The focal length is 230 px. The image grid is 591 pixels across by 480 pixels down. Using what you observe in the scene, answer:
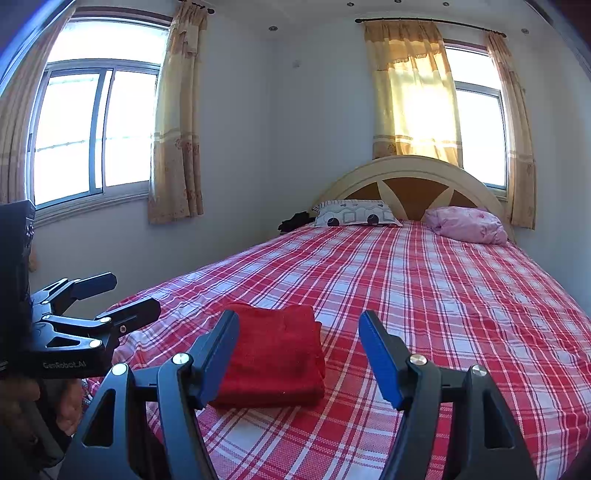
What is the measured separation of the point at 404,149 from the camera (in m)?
1.601

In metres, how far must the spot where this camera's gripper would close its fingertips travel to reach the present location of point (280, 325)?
0.308

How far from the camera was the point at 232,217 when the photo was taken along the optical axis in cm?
191.9

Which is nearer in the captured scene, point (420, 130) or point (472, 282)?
point (472, 282)

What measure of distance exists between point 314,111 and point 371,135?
61.1 centimetres

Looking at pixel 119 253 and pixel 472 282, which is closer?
pixel 472 282

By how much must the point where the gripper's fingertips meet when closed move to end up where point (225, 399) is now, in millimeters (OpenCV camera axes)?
(-103, 167, 130)

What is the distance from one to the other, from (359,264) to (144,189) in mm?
1403

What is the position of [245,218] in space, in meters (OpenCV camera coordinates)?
(-0.491, -0.335, 2.052)

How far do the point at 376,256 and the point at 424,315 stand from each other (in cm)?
45.6

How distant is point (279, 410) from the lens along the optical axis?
0.904ft

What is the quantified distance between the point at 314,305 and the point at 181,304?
0.360m

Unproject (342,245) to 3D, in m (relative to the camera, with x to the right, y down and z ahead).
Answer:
(0.216, -0.041, 1.085)

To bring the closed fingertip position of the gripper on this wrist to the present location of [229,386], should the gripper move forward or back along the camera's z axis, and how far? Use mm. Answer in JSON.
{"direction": "forward", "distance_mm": 141}

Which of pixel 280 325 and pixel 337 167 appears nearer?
pixel 280 325

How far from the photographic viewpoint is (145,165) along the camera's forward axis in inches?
48.40

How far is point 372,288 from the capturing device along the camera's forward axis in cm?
63.7

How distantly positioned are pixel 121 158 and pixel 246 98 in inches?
52.36

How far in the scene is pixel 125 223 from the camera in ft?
3.630

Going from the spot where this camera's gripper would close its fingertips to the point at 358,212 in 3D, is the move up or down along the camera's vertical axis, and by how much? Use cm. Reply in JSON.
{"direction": "up", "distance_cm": 31.8}

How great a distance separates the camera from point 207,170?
1.588 meters

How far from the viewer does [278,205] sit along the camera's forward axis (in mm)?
2342

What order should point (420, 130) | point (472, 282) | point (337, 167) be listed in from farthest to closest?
point (337, 167), point (420, 130), point (472, 282)

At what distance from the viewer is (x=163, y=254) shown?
54.13 inches

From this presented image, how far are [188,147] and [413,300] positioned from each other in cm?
155.5

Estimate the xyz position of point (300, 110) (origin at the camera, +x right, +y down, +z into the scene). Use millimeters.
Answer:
(25, -1431, 1945)

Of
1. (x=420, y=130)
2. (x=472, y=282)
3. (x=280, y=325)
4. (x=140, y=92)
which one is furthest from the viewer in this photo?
(x=420, y=130)
